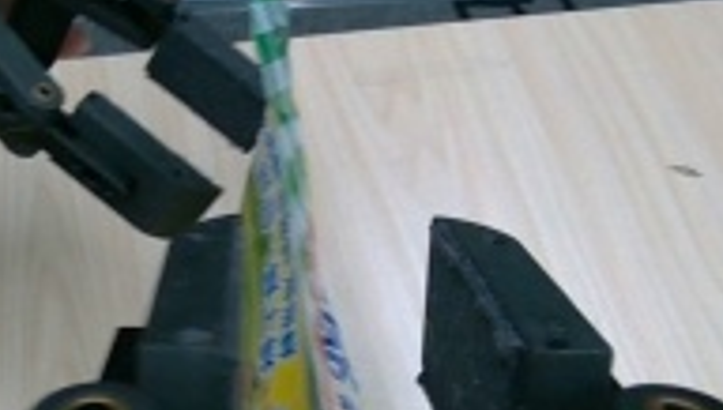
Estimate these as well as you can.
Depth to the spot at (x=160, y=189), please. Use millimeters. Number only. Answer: 195
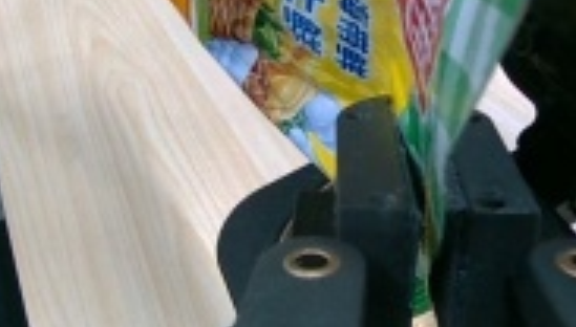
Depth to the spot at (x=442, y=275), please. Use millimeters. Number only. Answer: 83
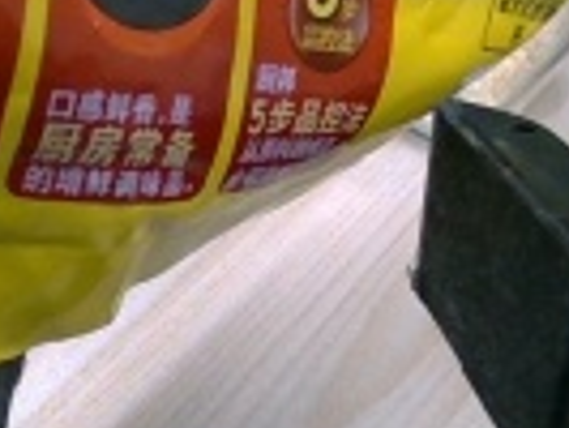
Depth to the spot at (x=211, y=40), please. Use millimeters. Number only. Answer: 72
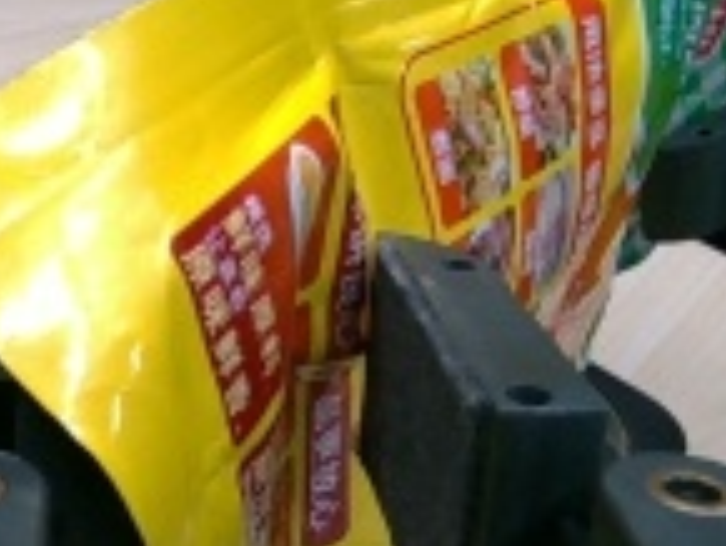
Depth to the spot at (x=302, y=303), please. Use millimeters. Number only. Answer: 103
